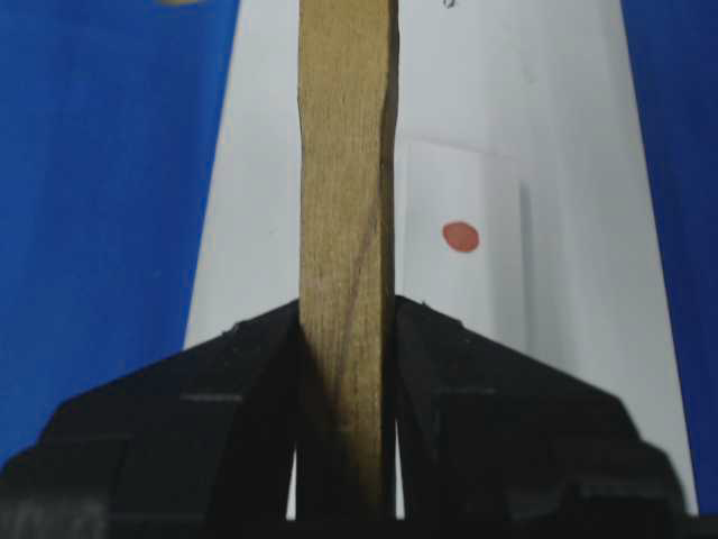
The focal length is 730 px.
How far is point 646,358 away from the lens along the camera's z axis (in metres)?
0.329

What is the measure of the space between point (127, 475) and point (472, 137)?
1.044ft

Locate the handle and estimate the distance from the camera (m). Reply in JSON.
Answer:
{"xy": [346, 201], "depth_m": 0.128}

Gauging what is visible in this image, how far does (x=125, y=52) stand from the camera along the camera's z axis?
343 mm

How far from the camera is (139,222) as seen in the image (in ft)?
1.007

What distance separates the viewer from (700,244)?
0.368 meters

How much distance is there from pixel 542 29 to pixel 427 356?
35.7cm

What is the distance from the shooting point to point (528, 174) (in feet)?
1.182

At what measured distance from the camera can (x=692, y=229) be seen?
0.371 meters

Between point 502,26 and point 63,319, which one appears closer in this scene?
point 63,319

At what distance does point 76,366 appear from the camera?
0.907ft

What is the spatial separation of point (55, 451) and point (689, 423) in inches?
12.28

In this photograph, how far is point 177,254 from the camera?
0.999 feet

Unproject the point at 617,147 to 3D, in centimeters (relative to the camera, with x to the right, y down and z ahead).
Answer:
(13.8, -6.9, 38.1)

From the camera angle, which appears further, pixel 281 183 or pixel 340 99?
pixel 281 183

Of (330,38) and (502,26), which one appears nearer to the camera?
(330,38)

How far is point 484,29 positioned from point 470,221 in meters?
0.142

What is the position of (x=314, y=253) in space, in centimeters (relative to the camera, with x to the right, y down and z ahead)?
(-0.7, -0.5, 12.8)
